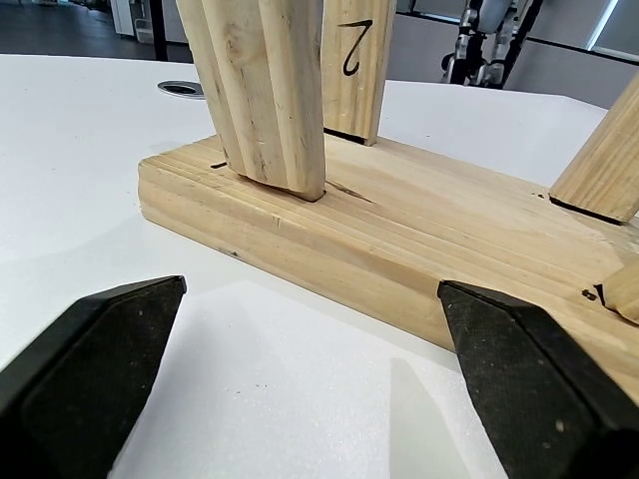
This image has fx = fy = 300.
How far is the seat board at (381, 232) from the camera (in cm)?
12.9
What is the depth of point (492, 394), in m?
0.071
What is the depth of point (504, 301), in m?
0.072
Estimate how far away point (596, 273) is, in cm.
13.4
